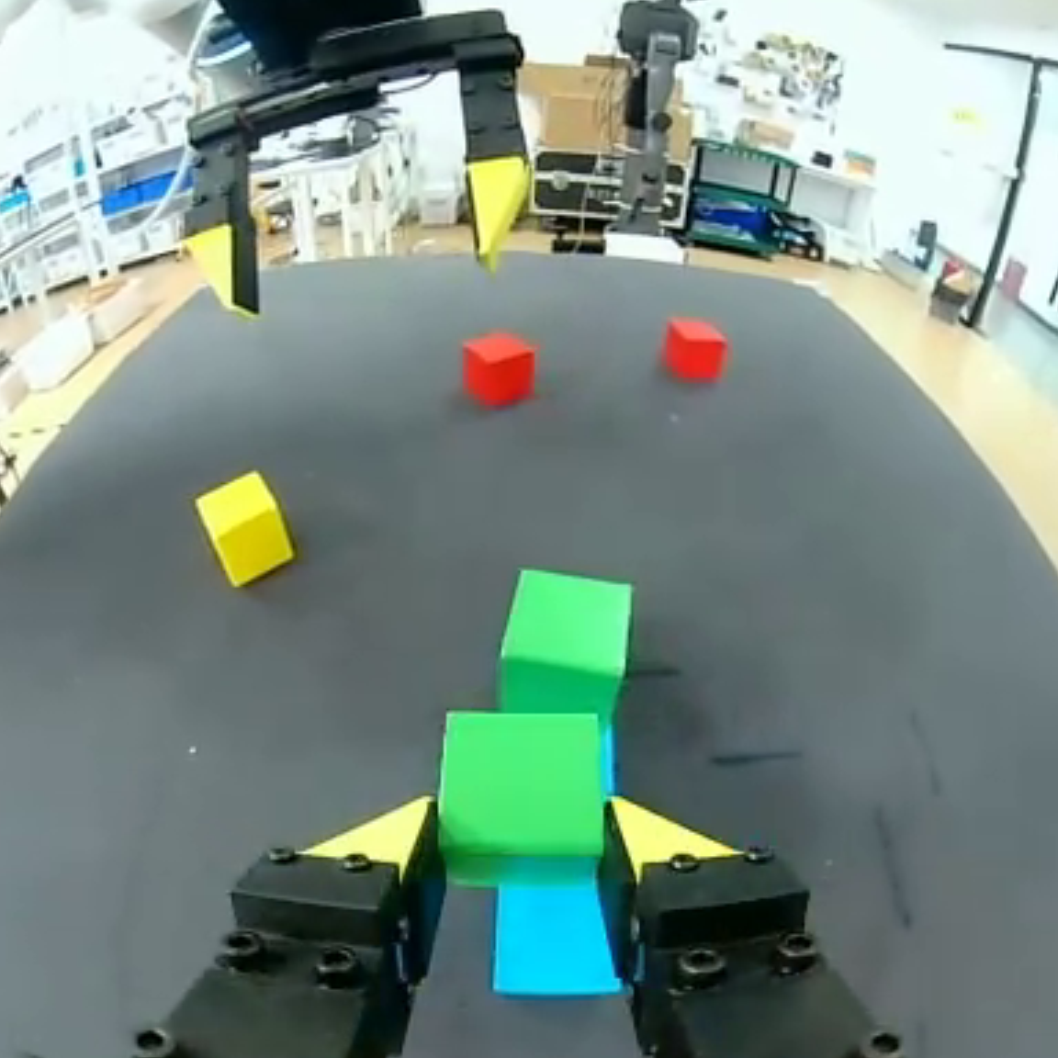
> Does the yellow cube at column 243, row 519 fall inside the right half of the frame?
No
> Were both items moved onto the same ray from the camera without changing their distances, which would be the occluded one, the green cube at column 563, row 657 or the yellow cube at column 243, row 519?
The yellow cube
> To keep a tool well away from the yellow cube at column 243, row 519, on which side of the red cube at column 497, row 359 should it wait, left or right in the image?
Right
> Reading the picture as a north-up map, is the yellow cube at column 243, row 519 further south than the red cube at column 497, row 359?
Yes
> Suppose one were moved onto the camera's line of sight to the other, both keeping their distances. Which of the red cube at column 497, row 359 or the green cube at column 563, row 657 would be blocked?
The red cube
